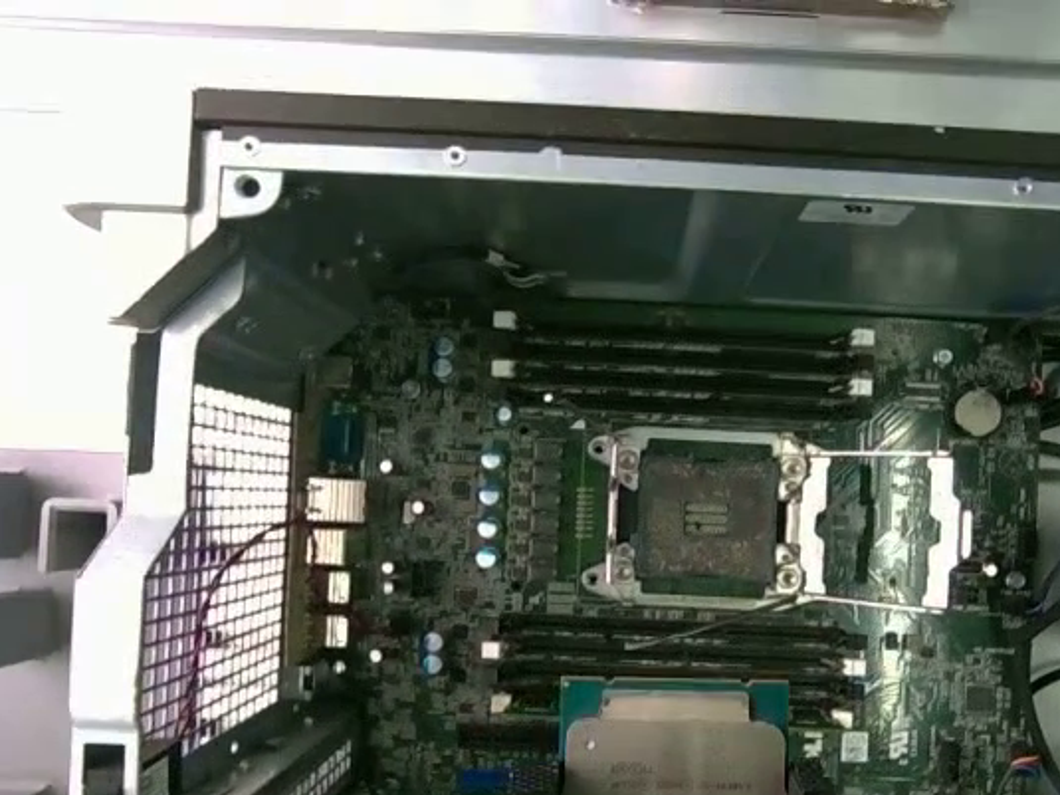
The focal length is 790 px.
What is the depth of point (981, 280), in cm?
27.7
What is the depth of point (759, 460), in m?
0.337
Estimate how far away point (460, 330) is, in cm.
33.7
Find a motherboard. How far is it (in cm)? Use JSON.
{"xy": [601, 490], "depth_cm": 33.7}
